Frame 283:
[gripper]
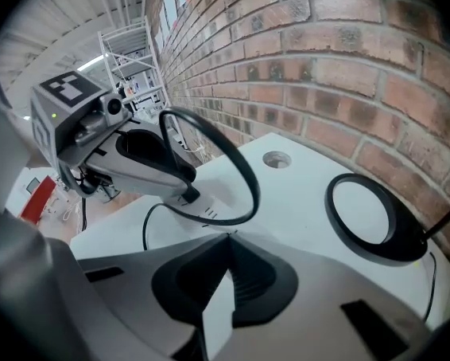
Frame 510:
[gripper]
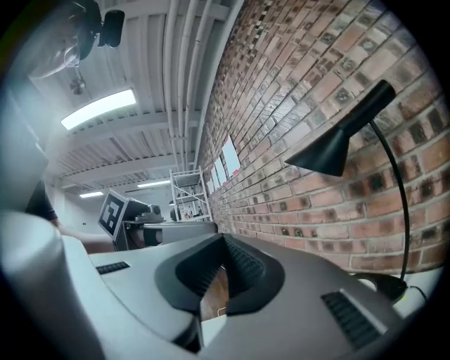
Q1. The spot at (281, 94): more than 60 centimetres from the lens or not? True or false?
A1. False

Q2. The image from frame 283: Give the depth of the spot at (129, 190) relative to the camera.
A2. 9.9 centimetres

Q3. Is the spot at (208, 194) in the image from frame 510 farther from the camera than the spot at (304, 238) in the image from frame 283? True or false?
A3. True

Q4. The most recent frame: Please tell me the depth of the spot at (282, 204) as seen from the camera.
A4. 44.0 centimetres

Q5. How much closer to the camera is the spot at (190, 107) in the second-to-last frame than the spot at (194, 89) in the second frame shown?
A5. 53.4 centimetres

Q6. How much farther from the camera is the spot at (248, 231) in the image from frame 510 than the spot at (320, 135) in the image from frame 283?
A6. 55.8 centimetres

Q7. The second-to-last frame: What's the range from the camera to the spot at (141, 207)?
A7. 19.5 centimetres

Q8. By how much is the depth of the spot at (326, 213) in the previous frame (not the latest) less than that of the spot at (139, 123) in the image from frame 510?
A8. 129.2 centimetres

